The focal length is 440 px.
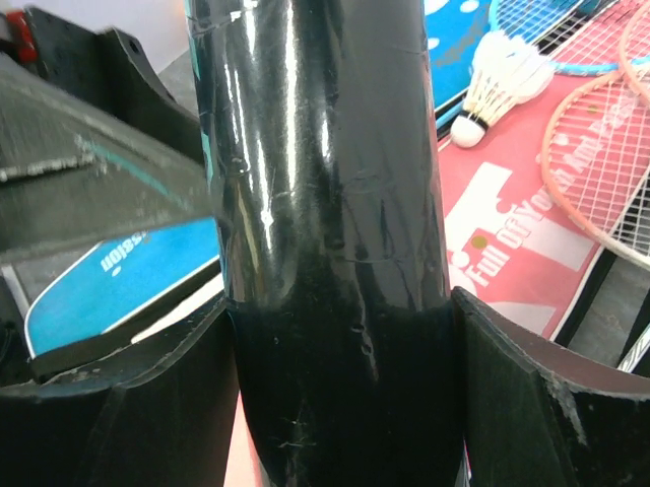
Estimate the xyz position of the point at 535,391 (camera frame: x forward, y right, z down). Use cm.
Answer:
(7.2, 3.6, 2.5)

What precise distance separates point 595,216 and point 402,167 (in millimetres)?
253

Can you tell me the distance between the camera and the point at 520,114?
1.161ft

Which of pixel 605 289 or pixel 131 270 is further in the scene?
pixel 131 270

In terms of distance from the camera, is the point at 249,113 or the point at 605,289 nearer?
the point at 249,113

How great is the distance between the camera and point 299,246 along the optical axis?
0.100m

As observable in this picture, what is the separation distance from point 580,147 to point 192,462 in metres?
0.343

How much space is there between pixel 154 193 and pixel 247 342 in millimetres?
50

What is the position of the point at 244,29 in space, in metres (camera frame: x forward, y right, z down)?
(0.098, -0.018, -0.047)

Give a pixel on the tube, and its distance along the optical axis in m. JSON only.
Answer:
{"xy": [331, 203], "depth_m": 0.099}

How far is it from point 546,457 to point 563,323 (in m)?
0.235

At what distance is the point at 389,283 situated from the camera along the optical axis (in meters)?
0.103

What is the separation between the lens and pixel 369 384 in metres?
0.101

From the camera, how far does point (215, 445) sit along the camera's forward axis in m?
0.107

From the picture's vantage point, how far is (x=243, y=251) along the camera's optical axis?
0.349ft

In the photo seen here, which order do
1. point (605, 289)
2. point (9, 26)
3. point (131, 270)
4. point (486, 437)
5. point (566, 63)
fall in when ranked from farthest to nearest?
point (131, 270), point (566, 63), point (605, 289), point (9, 26), point (486, 437)

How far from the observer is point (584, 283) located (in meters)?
0.277

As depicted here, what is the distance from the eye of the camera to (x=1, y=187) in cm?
13.1
